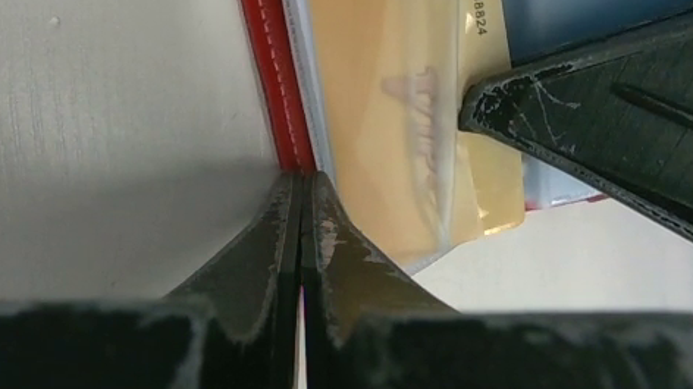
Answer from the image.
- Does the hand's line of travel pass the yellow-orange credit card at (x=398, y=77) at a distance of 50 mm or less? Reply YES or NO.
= YES
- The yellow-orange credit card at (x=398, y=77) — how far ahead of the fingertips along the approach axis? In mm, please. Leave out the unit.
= 21
